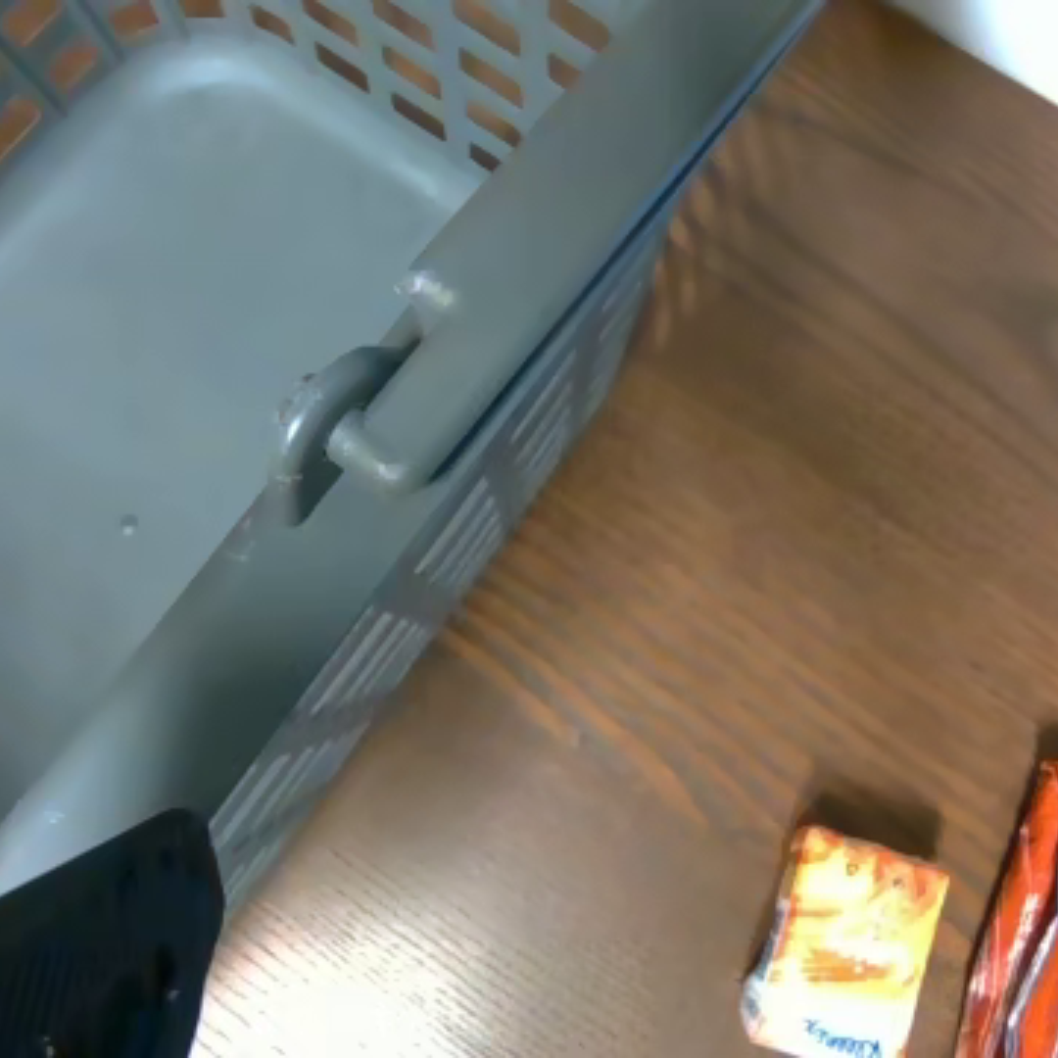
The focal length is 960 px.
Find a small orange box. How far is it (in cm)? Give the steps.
Pixel: (847, 938)
Opposite edges: (769, 930), (925, 973)
Size in pixels = √((925 - 769)² + (973 - 930)²) = 162 px
Physical size ≈ 5.5 cm
Depth = focal length × physical size / size in pixels = 960 × 5.5 / 162 = 32.6 cm
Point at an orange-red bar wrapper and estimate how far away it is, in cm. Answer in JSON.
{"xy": [1044, 912], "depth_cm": 35.4}
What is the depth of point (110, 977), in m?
0.08
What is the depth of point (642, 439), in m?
0.39
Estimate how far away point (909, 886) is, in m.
0.33
